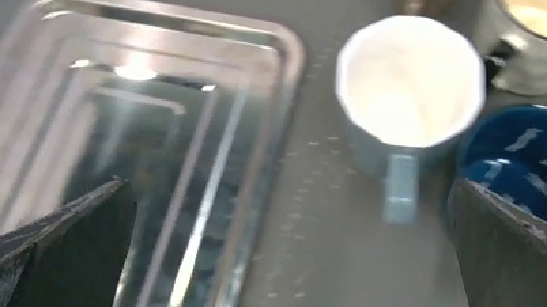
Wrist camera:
- sideways offset the dark-blue mug @ (x=536, y=170) vs gripper
Answer in centimetres. Leave out the unit. Use signs: + is right.
= 16.6
